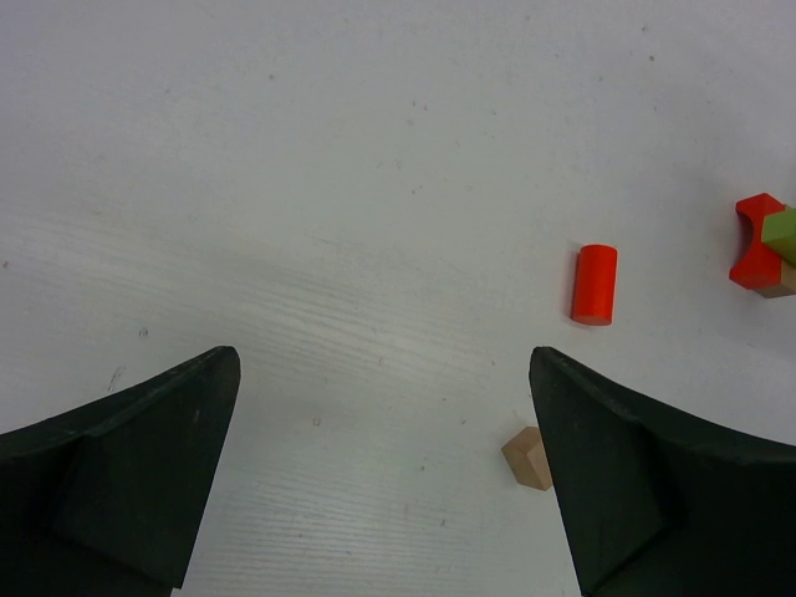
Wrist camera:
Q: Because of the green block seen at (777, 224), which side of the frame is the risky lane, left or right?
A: Right
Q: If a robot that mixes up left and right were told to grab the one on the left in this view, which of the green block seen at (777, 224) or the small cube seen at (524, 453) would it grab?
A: The green block
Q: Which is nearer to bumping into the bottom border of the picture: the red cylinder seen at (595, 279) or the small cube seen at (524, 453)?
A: The small cube
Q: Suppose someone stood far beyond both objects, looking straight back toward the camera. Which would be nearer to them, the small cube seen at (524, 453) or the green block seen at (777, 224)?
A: The green block
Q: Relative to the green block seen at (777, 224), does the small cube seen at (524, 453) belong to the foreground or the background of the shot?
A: The foreground
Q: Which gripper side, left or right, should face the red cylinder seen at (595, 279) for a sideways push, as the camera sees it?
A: Right
